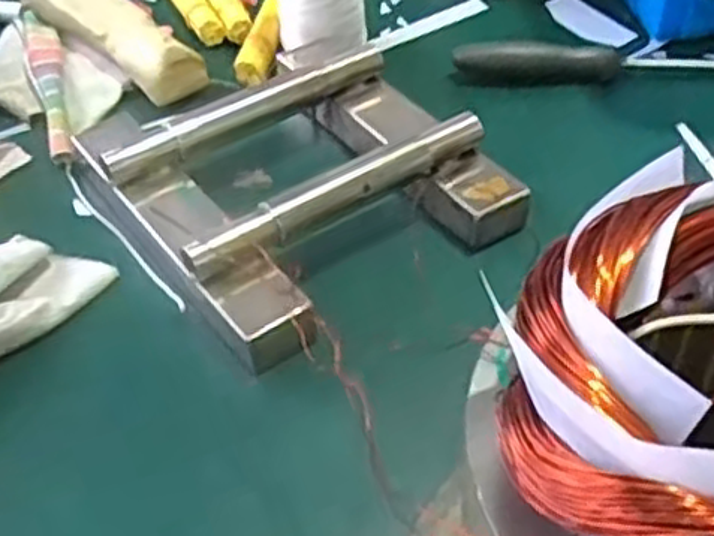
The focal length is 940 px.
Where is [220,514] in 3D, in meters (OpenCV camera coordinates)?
(-0.058, 0.104, 0.398)

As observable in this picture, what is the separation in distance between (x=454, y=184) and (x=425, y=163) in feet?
0.064

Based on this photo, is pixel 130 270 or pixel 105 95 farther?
pixel 105 95

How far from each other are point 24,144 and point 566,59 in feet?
1.123

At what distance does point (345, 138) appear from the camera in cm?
56.6

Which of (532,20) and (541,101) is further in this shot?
(532,20)

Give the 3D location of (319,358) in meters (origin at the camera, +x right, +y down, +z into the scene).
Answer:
(-0.018, 0.043, 0.449)

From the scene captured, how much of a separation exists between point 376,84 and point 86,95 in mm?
189

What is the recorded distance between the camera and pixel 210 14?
654 millimetres

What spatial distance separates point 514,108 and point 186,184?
22.0cm

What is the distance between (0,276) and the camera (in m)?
0.463

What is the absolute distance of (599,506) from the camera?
20.9 cm

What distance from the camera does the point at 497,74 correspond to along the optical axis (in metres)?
0.605

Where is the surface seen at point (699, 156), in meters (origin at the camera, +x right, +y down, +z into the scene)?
(0.201, -0.065, 0.556)

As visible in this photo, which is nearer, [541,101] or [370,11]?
[541,101]

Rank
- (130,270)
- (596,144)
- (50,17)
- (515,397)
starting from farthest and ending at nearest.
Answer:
1. (50,17)
2. (596,144)
3. (130,270)
4. (515,397)

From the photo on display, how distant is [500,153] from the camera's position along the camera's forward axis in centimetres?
59.3

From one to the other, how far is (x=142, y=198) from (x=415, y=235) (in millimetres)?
148

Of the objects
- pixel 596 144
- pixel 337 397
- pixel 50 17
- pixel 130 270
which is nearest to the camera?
pixel 337 397

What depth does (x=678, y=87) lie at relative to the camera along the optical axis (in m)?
0.593

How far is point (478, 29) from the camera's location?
2.162 ft

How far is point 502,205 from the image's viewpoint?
48.9 cm

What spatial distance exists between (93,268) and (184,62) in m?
0.165
